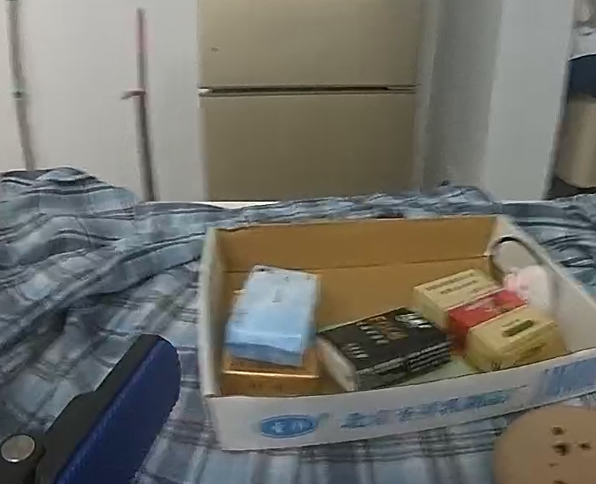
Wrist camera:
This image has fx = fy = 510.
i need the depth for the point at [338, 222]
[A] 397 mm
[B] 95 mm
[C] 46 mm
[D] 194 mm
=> [A]
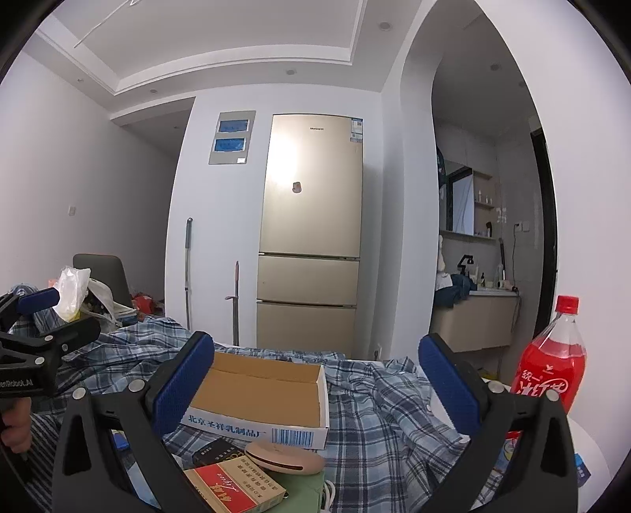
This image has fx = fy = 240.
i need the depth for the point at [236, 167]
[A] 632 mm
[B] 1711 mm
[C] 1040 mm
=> [B]
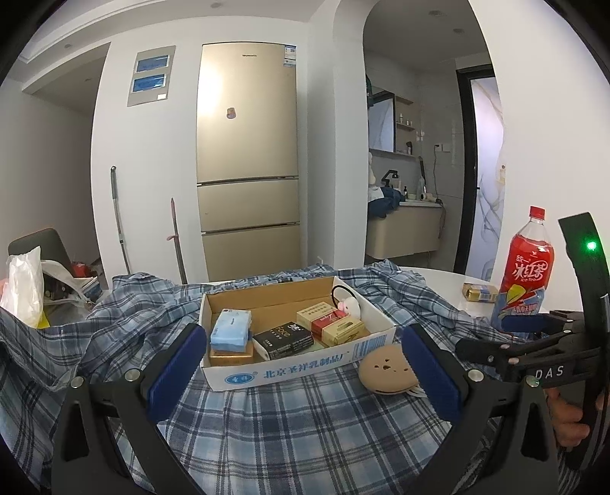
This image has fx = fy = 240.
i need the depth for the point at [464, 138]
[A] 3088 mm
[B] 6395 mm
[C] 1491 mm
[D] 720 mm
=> [C]
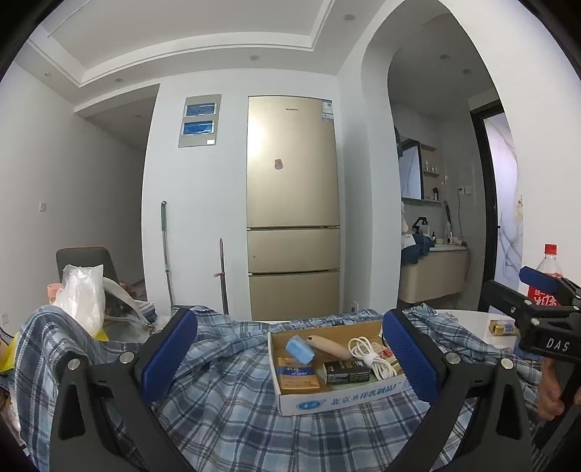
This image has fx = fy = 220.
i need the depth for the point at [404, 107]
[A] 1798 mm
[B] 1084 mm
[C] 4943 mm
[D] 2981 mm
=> [A]
